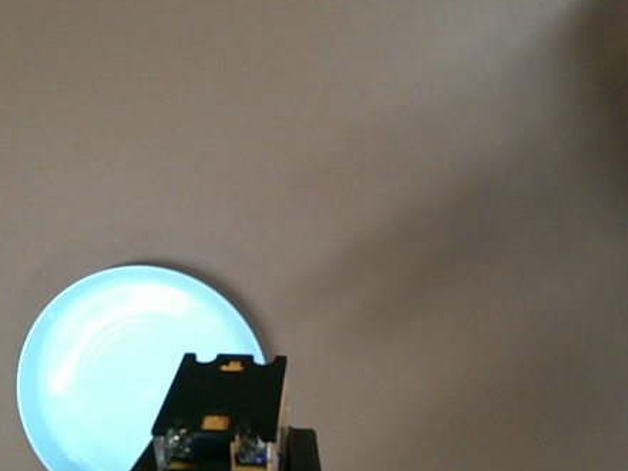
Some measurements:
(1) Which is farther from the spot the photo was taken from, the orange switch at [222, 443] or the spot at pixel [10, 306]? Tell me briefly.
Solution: I'd go with the spot at pixel [10, 306].
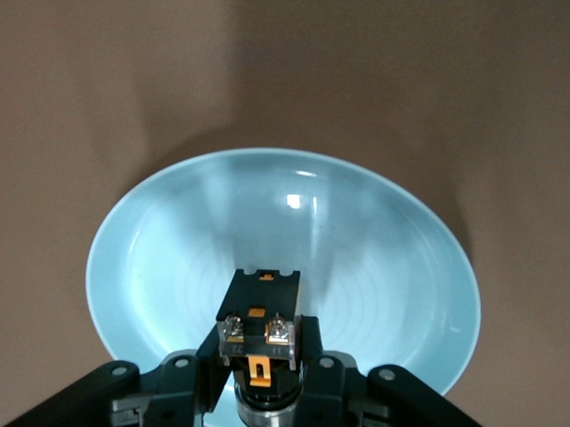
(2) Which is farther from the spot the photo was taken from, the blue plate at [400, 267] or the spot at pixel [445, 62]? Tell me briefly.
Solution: I'd go with the blue plate at [400, 267].
